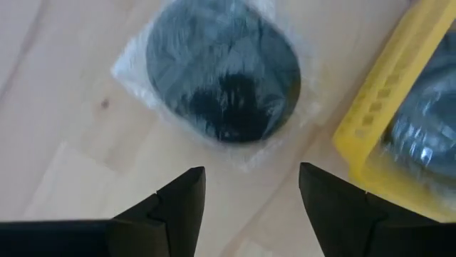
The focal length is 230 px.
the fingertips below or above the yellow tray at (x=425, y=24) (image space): Below.
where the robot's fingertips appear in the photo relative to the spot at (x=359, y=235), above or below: Above.
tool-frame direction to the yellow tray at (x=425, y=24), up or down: Up.
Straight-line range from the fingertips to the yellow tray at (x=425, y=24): 0.094 metres.
